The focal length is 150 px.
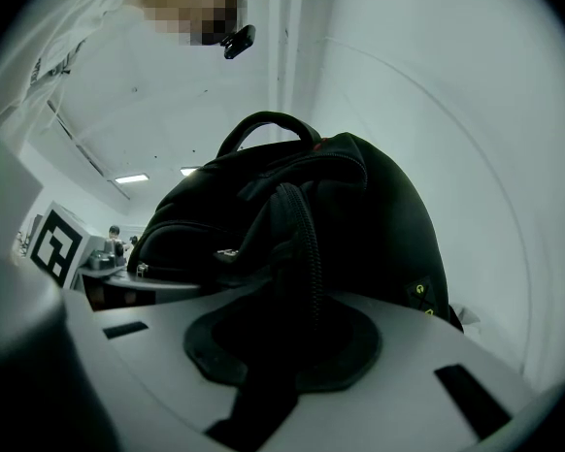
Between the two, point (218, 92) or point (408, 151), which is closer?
point (408, 151)

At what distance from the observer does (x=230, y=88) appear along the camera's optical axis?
59.61 inches

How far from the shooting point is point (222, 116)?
6.337ft

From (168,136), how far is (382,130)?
10.930 feet

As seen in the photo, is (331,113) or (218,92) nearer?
(331,113)

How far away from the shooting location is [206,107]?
1.728m

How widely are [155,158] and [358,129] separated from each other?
153.07 inches

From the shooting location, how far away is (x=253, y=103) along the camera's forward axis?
176.3cm

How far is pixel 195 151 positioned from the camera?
2.569 metres

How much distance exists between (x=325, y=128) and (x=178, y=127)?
2.587m

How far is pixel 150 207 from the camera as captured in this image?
3617mm

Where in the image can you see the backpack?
[363,213]

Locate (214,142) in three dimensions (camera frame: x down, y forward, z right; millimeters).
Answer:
(-1586, 2403, -1321)

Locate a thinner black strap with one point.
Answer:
[283, 121]

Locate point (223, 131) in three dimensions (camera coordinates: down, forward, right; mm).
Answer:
(-1664, 2206, -1056)

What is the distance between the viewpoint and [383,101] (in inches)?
14.88

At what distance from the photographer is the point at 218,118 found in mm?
1961

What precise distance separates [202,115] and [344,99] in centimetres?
231.7

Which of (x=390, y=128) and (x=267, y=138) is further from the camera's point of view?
(x=267, y=138)
